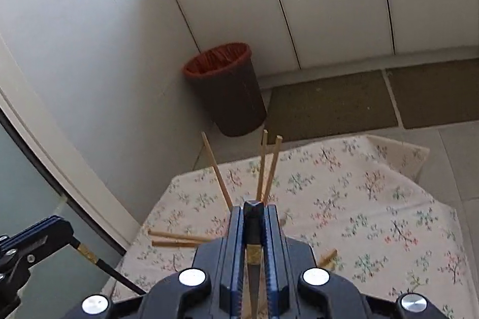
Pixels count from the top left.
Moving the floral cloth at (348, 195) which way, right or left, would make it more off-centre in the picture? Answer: Right
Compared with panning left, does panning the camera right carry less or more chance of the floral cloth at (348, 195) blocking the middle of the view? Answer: More
